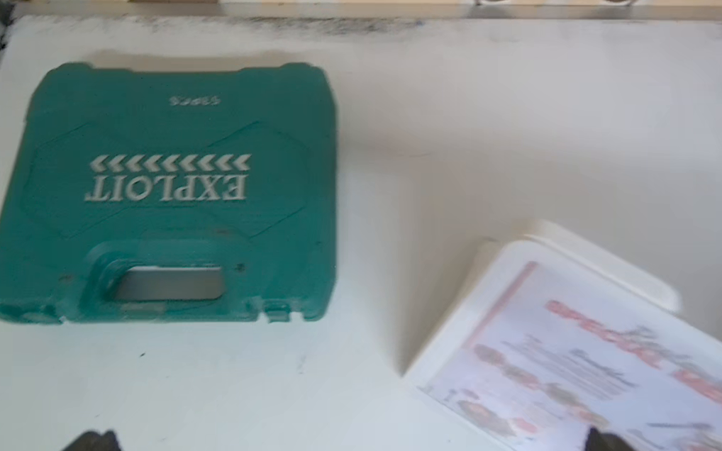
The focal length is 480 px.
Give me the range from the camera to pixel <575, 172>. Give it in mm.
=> 420
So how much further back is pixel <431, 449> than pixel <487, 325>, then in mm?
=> 115
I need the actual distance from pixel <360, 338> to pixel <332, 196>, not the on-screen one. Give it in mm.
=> 106
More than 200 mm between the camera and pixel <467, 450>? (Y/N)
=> Y.
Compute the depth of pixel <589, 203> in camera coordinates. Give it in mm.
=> 412
